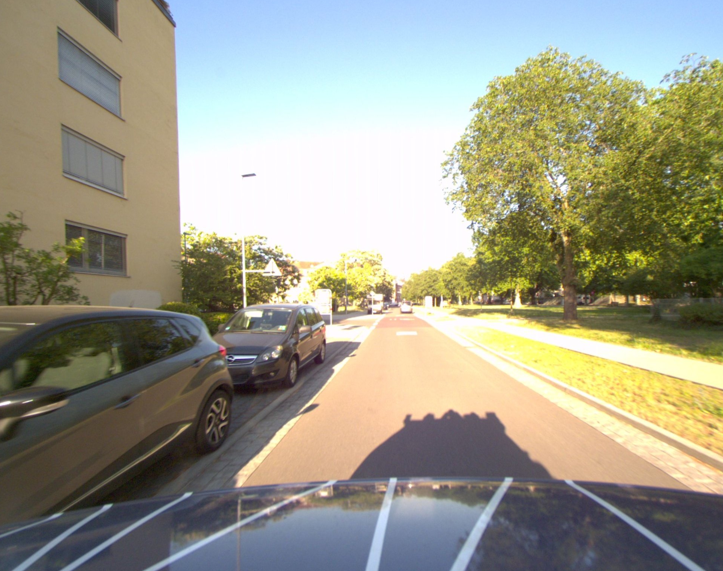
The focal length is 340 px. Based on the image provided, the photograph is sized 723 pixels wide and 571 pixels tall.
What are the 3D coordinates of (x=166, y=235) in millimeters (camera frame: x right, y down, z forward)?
(-7875, -2006, 15041)

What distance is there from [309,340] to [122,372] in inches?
206

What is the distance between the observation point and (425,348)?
1229 cm

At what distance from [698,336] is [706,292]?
720 inches

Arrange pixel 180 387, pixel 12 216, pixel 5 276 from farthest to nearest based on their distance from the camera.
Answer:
pixel 12 216 → pixel 5 276 → pixel 180 387

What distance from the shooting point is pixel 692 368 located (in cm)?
652

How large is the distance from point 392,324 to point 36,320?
18367mm

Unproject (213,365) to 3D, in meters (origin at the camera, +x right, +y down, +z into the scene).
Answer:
(-1.61, 0.90, 3.92)

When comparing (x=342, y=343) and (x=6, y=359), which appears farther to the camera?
(x=342, y=343)

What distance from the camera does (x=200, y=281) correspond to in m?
15.1

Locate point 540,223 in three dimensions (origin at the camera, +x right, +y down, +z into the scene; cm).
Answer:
(949, -325, 1728)

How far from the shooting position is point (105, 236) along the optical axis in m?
12.3

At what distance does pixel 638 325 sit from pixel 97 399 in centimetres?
1909

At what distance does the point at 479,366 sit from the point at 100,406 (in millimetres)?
8168

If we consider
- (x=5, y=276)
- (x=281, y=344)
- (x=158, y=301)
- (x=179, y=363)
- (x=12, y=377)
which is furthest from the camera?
(x=158, y=301)

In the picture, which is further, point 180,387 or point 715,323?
point 715,323

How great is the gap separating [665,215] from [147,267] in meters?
20.2

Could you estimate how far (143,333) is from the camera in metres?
3.30

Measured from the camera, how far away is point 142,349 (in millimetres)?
3135

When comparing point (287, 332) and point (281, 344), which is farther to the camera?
point (287, 332)

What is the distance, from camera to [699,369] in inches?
254

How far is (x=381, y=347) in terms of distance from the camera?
1290 cm

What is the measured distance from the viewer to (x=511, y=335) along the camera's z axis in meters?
14.5
